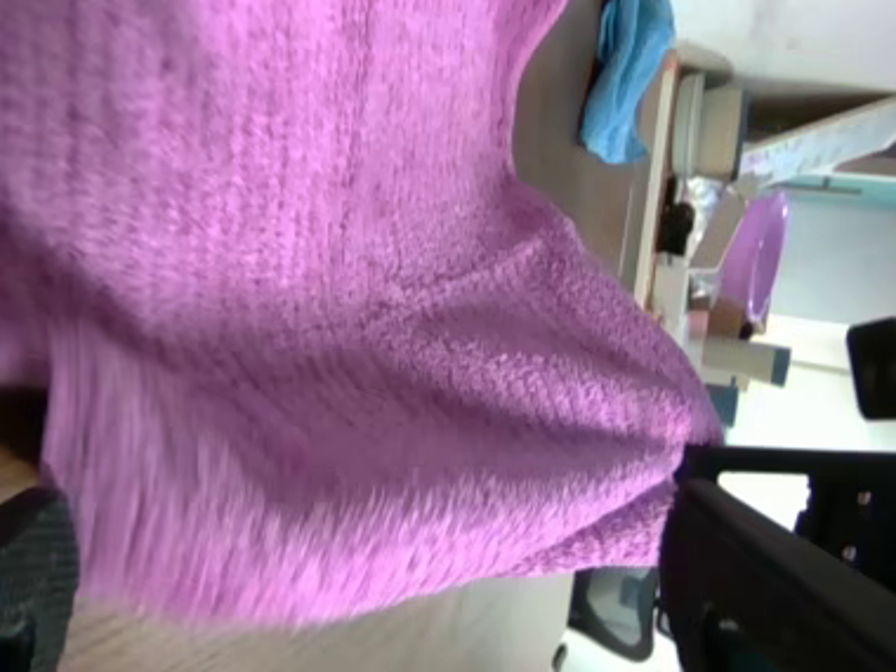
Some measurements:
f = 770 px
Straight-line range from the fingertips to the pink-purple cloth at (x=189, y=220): 84 mm.
